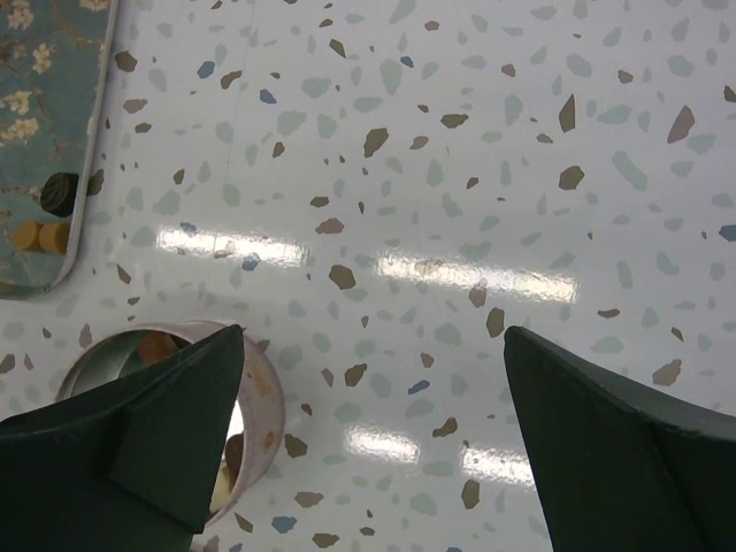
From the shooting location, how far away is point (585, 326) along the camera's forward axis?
0.304m

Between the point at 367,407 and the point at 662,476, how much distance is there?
266 millimetres

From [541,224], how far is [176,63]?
30.6 cm

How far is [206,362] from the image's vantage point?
0.117 metres

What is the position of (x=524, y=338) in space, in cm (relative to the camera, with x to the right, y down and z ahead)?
(4.3, 1.6, 13.0)

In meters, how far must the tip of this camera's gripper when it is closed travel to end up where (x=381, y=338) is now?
0.174

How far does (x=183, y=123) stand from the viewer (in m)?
0.351

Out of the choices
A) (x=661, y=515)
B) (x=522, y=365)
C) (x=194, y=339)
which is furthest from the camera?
(x=194, y=339)

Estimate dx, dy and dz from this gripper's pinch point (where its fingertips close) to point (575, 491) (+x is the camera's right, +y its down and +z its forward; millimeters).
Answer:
(44, 27, -52)

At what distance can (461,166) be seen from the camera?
320mm

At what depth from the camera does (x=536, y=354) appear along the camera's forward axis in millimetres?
120

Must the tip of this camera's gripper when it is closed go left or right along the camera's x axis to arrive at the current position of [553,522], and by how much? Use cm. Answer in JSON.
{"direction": "right", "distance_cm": 4.4}

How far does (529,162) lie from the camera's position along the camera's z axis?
31.4cm

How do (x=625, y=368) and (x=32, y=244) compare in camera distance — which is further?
(x=32, y=244)

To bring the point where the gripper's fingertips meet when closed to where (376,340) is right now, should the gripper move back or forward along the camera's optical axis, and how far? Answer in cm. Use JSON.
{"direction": "forward", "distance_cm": 17.3}

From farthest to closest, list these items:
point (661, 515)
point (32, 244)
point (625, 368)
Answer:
point (32, 244), point (625, 368), point (661, 515)

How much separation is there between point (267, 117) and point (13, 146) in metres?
0.215

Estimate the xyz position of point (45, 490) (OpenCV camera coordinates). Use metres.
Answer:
(-0.045, 0.028, 0.061)

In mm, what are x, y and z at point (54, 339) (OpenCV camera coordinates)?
(-258, 45, 357)

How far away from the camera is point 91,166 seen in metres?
0.359

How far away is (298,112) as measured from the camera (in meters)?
0.339

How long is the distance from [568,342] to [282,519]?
0.783 ft

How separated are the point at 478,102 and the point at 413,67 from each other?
55mm

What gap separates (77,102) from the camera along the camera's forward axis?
0.358 meters

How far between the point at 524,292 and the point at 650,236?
0.298 feet

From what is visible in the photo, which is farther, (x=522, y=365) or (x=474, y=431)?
(x=474, y=431)
